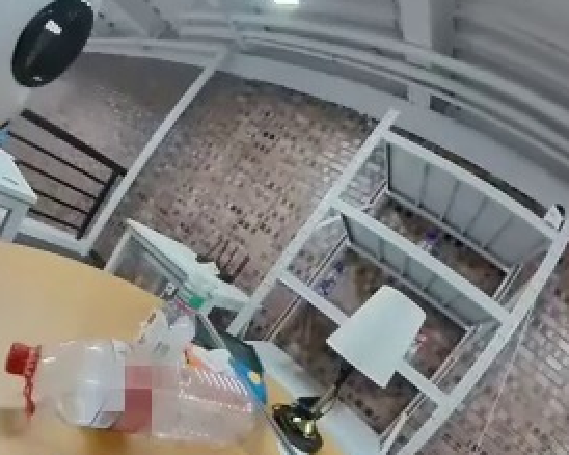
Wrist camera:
Along the viewing direction, how far away is the spot at pixel [177, 202], in m?
2.66 m from the camera.
Which one is deeper in the image, the spot at pixel [430, 88] or the spot at pixel [297, 375]?
Farther: the spot at pixel [430, 88]
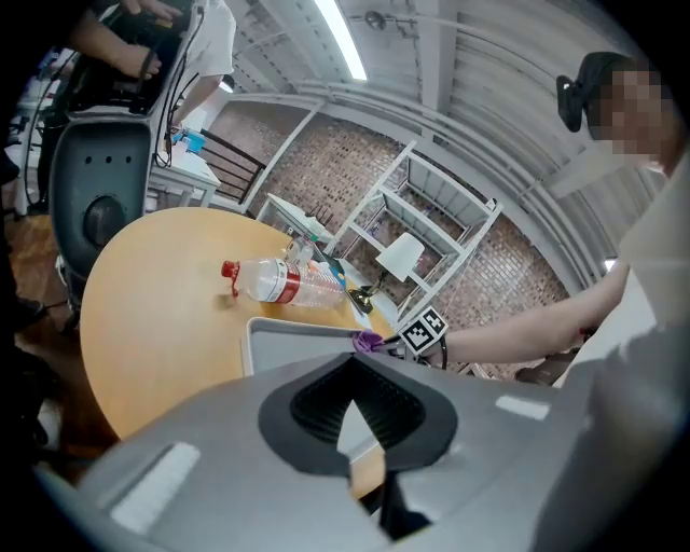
Along the viewing direction, how far away is the spot at pixel [196, 248], in m?
0.31 m from the camera.
Which one is deeper in the image, the spot at pixel [436, 288] or the spot at pixel [495, 285]?
Farther: the spot at pixel [495, 285]
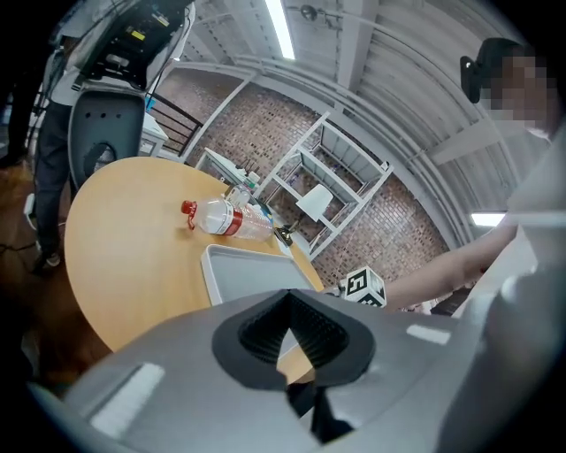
Along the viewing direction, how far away is the spot at pixel [325, 147], in m?
1.78 m from the camera.
Which one is deeper in the image, the spot at pixel [321, 227] or the spot at pixel [386, 165]?
Farther: the spot at pixel [321, 227]
